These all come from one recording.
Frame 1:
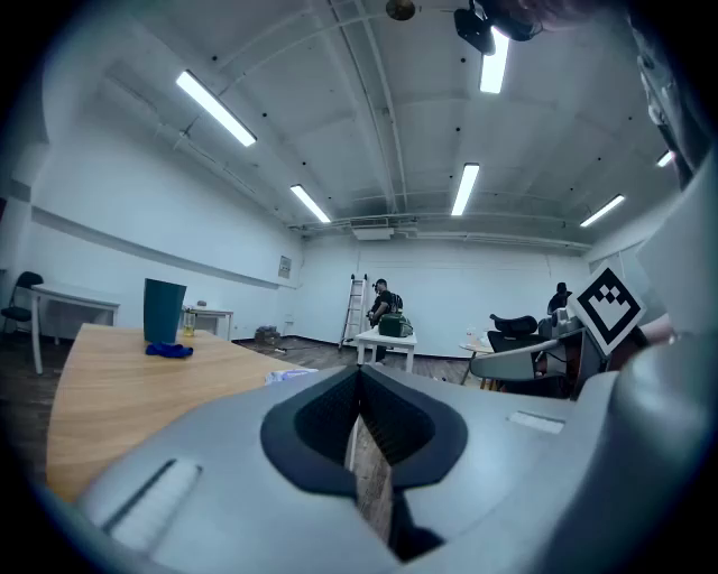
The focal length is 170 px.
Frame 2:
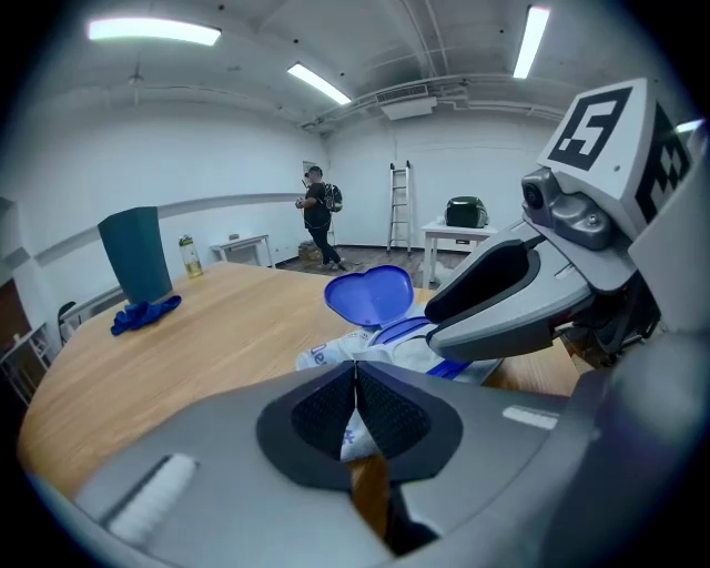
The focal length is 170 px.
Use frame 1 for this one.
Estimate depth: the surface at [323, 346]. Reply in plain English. The camera is separated from the surface at [323, 346] by 3.90 meters.
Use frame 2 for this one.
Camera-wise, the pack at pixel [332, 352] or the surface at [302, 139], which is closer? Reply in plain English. Weighing the pack at pixel [332, 352] against the surface at [302, 139] for camera distance, the nearer is the pack at pixel [332, 352].
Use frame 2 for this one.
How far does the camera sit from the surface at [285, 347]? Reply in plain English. The surface at [285, 347] sits 0.18 meters from the camera.
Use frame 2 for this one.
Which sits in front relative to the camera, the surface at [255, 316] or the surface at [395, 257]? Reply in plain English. Between the surface at [255, 316] and the surface at [395, 257], the one more in the foreground is the surface at [255, 316].
